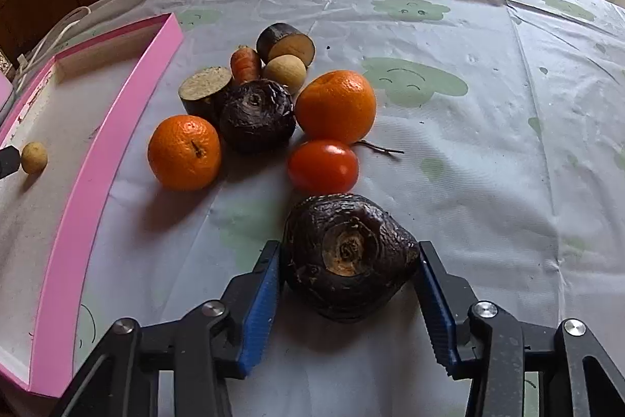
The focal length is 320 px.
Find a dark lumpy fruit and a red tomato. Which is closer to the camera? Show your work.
Dark lumpy fruit: pixel (345, 255), depth ≈ 10.6 cm
Red tomato: pixel (320, 166), depth ≈ 13.1 cm
Compare the depths: 10.6 < 13.1
Closer to the camera: dark lumpy fruit
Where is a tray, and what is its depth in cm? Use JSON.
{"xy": [81, 130], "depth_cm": 18.8}
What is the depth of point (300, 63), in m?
0.183
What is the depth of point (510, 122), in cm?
16.7
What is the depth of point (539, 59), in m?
0.201
